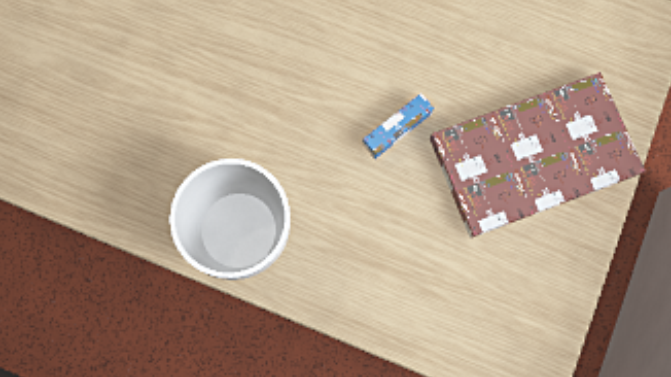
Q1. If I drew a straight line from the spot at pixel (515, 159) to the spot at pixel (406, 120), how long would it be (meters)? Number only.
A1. 0.13

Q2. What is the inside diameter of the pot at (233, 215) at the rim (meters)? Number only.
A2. 0.11

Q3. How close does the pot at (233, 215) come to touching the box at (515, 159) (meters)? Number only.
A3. 0.18

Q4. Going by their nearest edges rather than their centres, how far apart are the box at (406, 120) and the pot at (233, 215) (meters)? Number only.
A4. 0.11

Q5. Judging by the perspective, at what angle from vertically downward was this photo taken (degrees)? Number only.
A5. 10

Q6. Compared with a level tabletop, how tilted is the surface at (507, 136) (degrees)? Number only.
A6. 0

